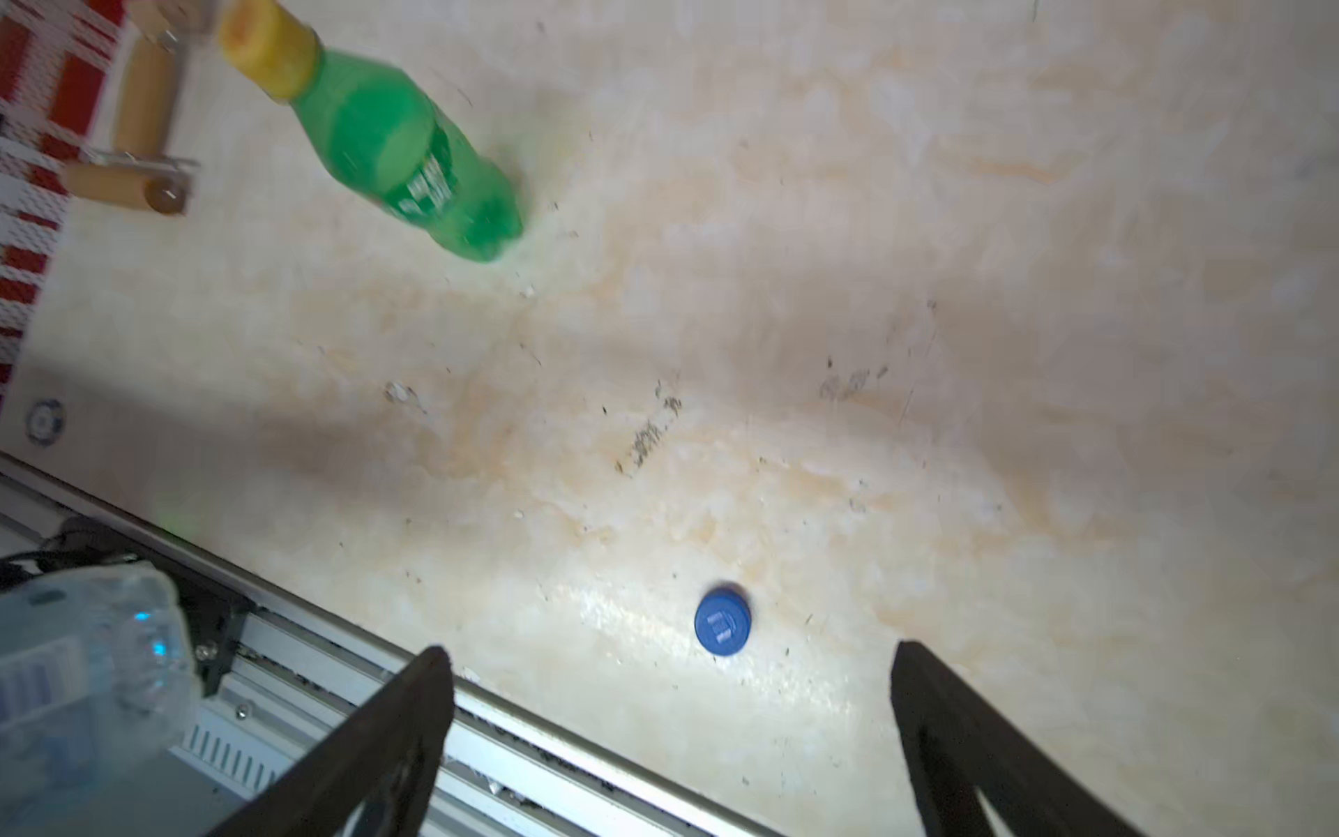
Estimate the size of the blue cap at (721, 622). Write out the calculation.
Actual size ≈ 3.1 cm
Opposite edges: (695, 622), (750, 622)
Size in pixels = 750 - 695 = 55 px
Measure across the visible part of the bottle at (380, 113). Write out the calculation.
Actual size ≈ 5.9 cm
Opposite edges: (326, 168), (413, 82)
Size in pixels = sqrt((413 - 326)^2 + (168 - 82)^2) = 122 px
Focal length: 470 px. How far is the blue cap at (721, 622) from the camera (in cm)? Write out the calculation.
Depth = focal length * actual size / size in pixels = 470 * 3.1 / 55 = 26.5 cm
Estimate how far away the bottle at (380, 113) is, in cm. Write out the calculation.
Depth = focal length * actual size / size in pixels = 470 * 5.9 / 122 = 22.7 cm
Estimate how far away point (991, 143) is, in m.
0.270
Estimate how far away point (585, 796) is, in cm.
28.5
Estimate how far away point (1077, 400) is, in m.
0.248
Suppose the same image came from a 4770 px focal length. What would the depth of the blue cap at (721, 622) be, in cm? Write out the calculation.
Depth = focal length * actual size / size in pixels = 4770 * 3.1 / 55 = 268.9 cm
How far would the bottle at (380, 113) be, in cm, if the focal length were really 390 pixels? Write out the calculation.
Depth = focal length * actual size / size in pixels = 390 * 5.9 / 122 = 18.9 cm
